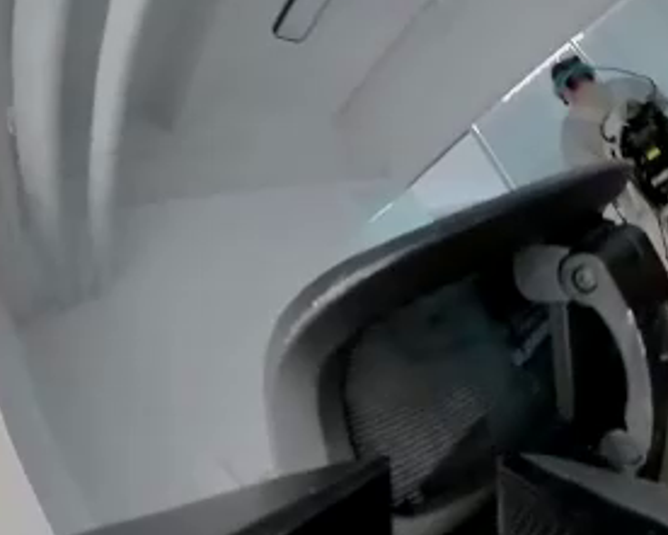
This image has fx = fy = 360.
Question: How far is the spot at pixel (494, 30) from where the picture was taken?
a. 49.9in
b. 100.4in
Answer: b

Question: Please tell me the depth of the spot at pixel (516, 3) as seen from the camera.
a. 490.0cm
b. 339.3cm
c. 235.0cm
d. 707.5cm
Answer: c

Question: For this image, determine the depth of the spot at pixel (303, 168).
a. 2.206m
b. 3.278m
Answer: b

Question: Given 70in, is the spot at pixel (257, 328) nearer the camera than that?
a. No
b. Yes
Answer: a

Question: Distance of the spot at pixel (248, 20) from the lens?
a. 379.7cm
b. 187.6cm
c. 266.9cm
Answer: c

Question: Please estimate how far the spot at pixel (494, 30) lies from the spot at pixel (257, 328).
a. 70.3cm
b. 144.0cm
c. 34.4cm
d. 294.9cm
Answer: d

